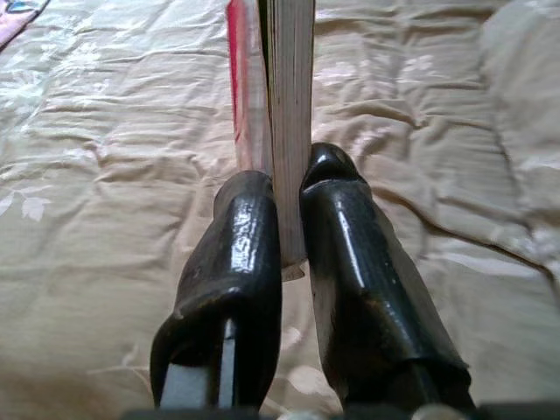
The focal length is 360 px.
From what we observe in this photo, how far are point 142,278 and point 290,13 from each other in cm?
34.2

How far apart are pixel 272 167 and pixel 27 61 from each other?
0.686 m

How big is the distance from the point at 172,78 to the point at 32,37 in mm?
300

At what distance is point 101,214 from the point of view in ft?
1.337

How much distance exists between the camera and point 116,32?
0.614 meters

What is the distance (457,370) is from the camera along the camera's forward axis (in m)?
0.066

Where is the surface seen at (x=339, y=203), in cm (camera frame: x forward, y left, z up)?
(7.1, -1.3, 0.1)

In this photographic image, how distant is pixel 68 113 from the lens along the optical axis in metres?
0.507

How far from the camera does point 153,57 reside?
0.568 m

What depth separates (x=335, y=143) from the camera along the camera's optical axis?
434 mm

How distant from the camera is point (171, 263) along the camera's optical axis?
369 millimetres

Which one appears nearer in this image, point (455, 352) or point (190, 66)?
point (455, 352)

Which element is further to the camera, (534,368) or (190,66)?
(190,66)

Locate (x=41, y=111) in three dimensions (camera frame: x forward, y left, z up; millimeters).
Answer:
(512, 344, 139)

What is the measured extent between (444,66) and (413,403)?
556mm

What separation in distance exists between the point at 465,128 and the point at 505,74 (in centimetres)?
7.3

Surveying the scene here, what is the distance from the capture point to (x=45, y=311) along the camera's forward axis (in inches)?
13.80

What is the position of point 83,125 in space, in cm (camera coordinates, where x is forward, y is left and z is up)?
(49.2, 27.1, 11.4)

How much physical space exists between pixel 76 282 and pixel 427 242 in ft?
1.198

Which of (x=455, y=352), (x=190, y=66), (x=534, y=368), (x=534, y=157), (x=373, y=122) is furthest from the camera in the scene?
(x=190, y=66)

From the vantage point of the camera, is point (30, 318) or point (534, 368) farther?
point (30, 318)

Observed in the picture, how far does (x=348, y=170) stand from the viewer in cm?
8.0

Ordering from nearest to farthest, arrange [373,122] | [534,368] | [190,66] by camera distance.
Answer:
[534,368] → [373,122] → [190,66]
